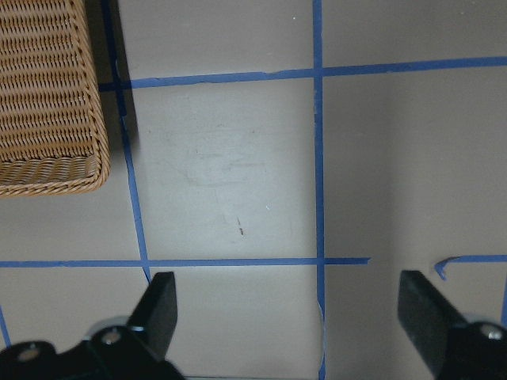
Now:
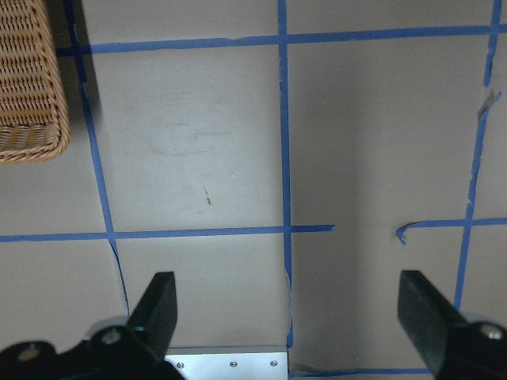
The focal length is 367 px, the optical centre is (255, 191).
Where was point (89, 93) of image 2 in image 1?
[129, 126]
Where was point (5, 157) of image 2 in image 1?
[48, 189]
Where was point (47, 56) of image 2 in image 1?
[91, 93]
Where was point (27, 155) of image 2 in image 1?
[69, 187]
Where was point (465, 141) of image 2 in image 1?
out of view
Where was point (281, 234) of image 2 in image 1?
[314, 266]
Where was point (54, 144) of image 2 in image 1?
[94, 176]
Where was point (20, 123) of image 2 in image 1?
[62, 154]
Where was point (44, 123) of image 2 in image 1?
[85, 155]
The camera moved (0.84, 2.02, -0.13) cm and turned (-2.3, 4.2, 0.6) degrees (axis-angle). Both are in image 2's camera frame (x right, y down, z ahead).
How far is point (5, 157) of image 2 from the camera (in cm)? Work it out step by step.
In image 1: (48, 189)
Lens distortion: small
Corrected for the turn = (48, 189) rotated by (2.3, -4.2, -0.6) degrees = (11, 176)
Shift in y = 176 - 157 = 19 px
Pixels from centre = 176 - 191 = -15 px
Depth = (focal length * move down - pixels from centre * move ahead) / shift = (367 * 2.02 - (-15) * (-0.13)) / 19 = (741.34 - 1.95) / 19 = 739.39 / 19 = 38.9 cm
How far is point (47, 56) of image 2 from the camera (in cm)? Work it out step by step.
In image 1: (91, 93)
Lens distortion: small
Corrected for the turn = (91, 93) rotated by (2.3, -4.2, -0.6) degrees = (54, 75)
Shift in y = 75 - 56 = 19 px
Pixels from centre = 75 - 191 = -116 px
Depth = (focal length * move down - pixels from centre * move ahead) / shift = (367 * 2.02 - (-116) * (-0.13)) / 19 = (741.34 - 15.08) / 19 = 726.26 / 19 = 38.2 cm
